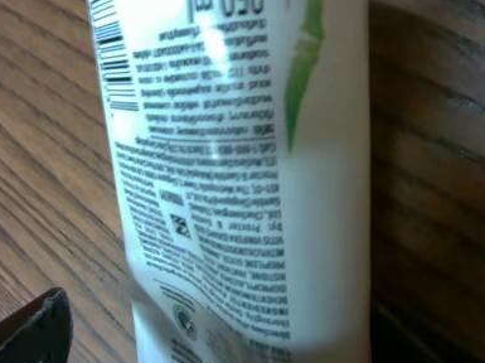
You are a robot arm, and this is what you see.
alignment offset from the gripper's centerline to the white tube at (228, 14): 0 cm right / 7 cm up.
